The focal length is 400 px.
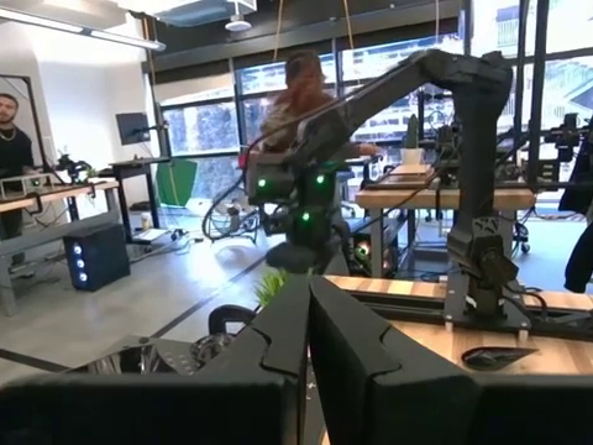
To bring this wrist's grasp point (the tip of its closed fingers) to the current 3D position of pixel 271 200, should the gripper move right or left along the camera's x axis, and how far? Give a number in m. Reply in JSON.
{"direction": "left", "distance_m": 0.042}

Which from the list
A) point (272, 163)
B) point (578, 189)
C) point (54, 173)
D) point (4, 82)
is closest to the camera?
point (272, 163)

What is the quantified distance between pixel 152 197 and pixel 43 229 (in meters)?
1.58

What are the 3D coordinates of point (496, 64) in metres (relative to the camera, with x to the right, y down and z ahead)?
(0.280, -0.222, 0.581)

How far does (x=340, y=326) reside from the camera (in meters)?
0.08

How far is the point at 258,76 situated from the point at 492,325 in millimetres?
4922

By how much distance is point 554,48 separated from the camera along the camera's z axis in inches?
158.16

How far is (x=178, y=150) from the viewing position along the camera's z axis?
544.9cm

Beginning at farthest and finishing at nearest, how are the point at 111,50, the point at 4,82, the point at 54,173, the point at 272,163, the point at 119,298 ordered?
the point at 111,50 > the point at 4,82 > the point at 54,173 > the point at 119,298 > the point at 272,163

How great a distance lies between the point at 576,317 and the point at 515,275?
11.4 cm

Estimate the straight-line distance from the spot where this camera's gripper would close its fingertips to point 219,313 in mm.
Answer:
655

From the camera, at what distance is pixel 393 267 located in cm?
280.7

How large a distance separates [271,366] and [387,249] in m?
2.69

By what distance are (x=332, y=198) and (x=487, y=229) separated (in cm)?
25.0

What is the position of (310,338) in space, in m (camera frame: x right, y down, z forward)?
(0.003, 0.027, 0.093)

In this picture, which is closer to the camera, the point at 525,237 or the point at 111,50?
the point at 525,237

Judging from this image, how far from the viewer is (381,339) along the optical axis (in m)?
0.07

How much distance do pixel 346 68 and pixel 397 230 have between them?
2689 millimetres

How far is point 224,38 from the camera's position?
5.10 meters

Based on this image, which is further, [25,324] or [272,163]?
[25,324]

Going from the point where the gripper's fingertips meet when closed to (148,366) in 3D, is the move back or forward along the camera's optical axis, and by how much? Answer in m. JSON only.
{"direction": "forward", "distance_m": 0.187}

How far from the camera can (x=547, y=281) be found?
2.70 metres

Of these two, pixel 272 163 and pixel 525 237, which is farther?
pixel 525 237

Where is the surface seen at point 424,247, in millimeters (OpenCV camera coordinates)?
(1007, 201, 3235)

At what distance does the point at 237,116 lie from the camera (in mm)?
5183

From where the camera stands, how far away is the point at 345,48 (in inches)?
187.32

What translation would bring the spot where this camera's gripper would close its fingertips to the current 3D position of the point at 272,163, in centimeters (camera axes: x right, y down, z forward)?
(-3.9, -10.5, 47.2)
